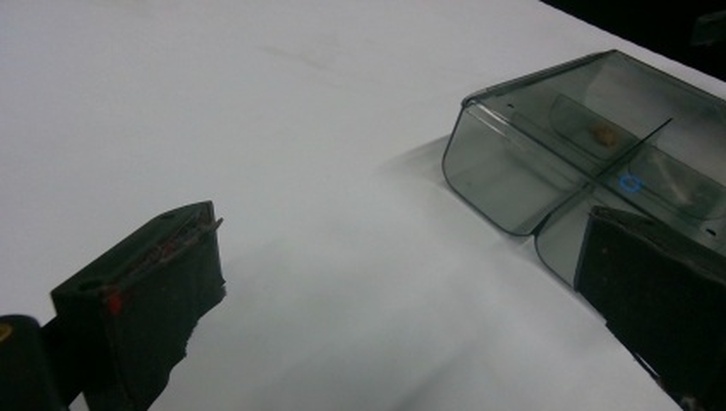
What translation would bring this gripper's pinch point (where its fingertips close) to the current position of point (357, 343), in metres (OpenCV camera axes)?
(-0.012, 0.042, 0.021)

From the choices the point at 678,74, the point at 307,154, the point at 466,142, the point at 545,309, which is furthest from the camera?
the point at 678,74

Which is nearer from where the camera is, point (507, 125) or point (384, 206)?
point (507, 125)

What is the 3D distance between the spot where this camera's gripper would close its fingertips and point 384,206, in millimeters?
72

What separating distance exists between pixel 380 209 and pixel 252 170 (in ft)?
0.222

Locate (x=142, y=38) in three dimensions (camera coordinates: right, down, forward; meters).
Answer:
(-0.156, -0.119, 0.261)

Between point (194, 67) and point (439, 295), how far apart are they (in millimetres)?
213

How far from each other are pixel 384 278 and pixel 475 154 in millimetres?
75

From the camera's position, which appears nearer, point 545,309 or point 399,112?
point 545,309

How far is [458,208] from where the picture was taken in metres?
0.194

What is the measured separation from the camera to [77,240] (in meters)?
0.144

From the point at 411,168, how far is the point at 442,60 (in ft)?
0.525

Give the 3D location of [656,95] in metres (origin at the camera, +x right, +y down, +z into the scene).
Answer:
(0.206, -0.078, 0.258)

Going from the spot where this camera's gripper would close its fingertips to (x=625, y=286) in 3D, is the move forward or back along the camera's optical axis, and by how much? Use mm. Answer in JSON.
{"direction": "back", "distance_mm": 35}

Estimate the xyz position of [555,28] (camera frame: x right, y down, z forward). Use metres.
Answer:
(0.238, -0.220, 0.456)

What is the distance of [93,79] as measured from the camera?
217 millimetres

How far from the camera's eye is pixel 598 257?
8.5cm

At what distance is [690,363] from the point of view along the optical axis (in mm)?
66

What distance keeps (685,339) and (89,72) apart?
291 mm

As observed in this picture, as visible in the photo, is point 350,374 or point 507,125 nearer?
point 350,374

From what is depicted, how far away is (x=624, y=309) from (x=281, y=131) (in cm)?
18.2

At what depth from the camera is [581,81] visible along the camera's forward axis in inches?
10.42

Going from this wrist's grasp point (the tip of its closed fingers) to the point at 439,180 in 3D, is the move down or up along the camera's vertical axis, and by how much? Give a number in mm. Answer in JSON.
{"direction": "up", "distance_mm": 22}

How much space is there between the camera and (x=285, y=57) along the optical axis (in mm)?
277

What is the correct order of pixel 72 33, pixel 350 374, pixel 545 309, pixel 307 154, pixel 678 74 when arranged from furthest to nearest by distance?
1. pixel 678 74
2. pixel 72 33
3. pixel 307 154
4. pixel 545 309
5. pixel 350 374

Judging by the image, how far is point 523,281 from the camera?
0.549 ft

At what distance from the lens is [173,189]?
0.557 ft
